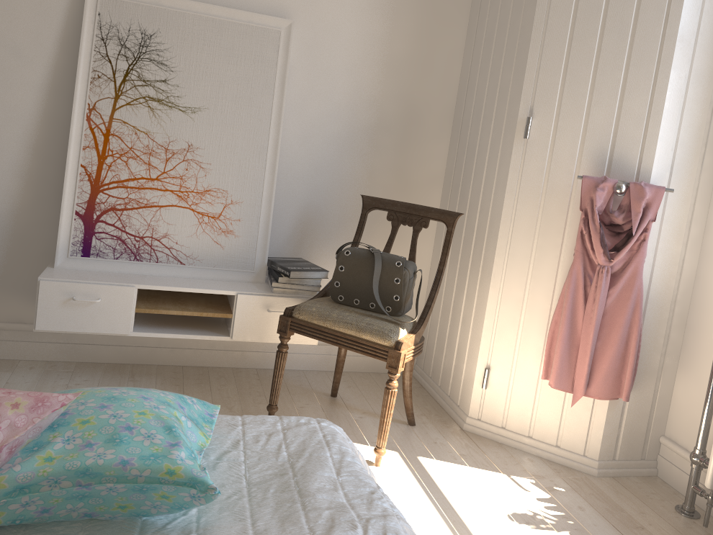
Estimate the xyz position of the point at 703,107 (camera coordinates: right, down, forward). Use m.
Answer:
(1.27, -0.58, 2.28)

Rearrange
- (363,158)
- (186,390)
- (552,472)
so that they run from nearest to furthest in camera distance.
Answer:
(552,472) < (186,390) < (363,158)

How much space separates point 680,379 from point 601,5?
4.75ft

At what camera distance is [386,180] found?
9.94ft

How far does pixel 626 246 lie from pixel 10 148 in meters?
2.44

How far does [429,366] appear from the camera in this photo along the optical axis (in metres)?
3.12

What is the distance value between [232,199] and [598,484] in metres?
1.82

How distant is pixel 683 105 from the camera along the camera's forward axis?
2259mm

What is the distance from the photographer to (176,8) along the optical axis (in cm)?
258

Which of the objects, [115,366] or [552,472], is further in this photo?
[115,366]

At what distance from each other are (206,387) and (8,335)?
0.86 meters

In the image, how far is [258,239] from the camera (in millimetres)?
2789

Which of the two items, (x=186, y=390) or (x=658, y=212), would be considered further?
(x=186, y=390)

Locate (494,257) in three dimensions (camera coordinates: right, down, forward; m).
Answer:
(0.56, -0.04, 2.59)

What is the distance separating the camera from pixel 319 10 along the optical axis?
9.07ft

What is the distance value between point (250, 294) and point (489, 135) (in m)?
1.22

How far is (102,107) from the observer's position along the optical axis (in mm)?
2542

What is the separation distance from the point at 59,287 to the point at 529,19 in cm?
210

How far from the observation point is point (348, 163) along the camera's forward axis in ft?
9.71

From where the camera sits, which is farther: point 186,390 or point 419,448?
point 186,390

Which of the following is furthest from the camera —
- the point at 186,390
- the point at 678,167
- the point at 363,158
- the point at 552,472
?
the point at 363,158

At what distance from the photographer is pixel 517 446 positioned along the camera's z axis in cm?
261

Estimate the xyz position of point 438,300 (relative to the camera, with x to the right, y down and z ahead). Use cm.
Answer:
(39, 16, 307)
